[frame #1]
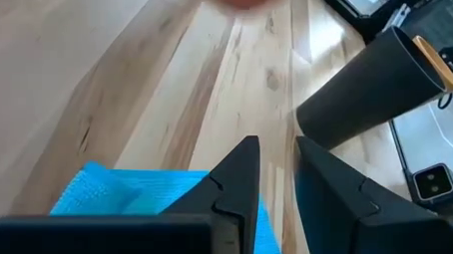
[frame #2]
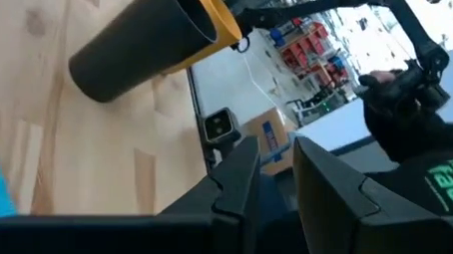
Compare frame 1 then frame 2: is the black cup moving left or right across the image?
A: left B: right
A: left

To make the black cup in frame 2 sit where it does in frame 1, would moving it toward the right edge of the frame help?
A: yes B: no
A: yes

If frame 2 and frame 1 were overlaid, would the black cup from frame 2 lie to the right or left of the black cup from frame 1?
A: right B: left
B: left

